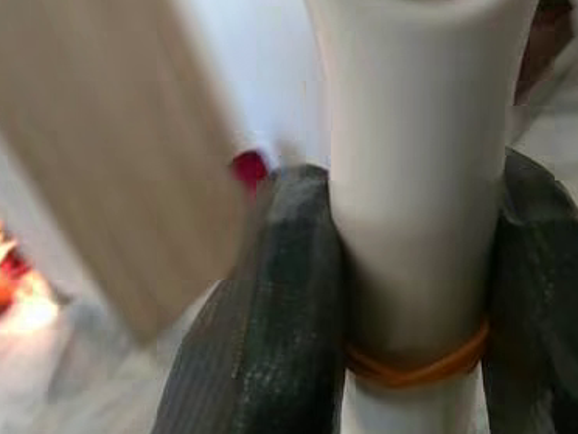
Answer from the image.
The camera is separated from the white broom handle near [421, 16] by 5.6 cm.
Along the camera's viewing axis, the spot at pixel [476, 45] is 5.8 cm out.
The range from the camera to the spot at pixel [409, 248] is 7.1 cm.
